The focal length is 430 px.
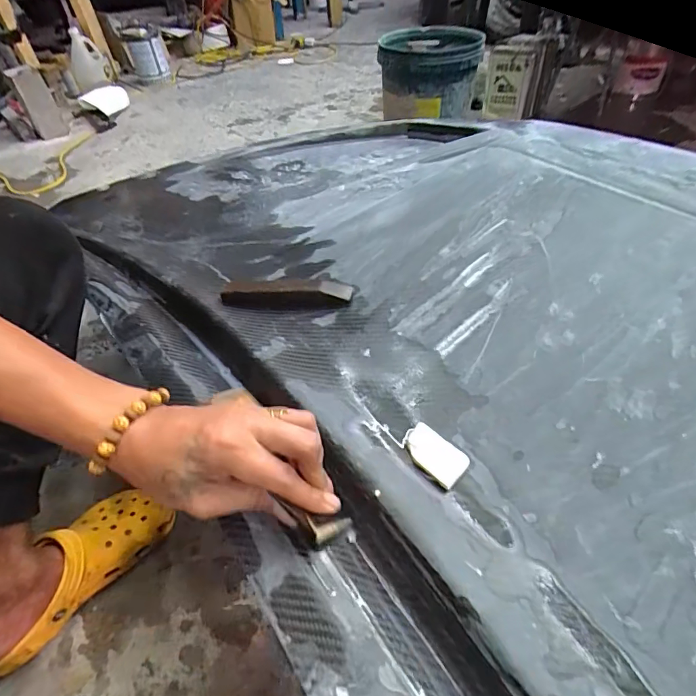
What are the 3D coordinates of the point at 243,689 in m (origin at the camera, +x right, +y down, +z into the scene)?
(-0.119, 0.387, 0.483)

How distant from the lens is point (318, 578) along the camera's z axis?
274mm

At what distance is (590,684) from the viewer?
0.223 metres

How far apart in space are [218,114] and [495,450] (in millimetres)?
2029

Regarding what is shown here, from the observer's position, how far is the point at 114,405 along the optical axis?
29.4cm

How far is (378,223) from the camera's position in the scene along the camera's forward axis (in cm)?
49.1

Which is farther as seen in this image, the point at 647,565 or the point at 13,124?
the point at 13,124

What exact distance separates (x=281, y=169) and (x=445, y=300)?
41.3cm

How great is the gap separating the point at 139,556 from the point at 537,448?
0.536 m

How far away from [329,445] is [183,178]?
1.943 ft

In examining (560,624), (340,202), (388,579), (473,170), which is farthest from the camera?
(340,202)

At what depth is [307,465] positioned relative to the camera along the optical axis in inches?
11.31

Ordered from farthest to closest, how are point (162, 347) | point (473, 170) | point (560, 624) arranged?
point (473, 170)
point (162, 347)
point (560, 624)

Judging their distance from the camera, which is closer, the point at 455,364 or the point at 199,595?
the point at 455,364

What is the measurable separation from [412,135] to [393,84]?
2.033 feet

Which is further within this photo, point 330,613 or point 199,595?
point 199,595

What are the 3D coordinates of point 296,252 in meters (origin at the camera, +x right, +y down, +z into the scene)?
(-0.060, -0.112, 0.502)

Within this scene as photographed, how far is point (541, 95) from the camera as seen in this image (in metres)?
1.749

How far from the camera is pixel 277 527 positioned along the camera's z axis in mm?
299

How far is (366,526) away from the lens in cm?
30.5

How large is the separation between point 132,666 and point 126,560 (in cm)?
11.8

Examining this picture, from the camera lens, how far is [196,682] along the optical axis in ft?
1.602

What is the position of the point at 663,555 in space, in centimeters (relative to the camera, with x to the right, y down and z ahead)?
(18.8, 12.3, 25.3)
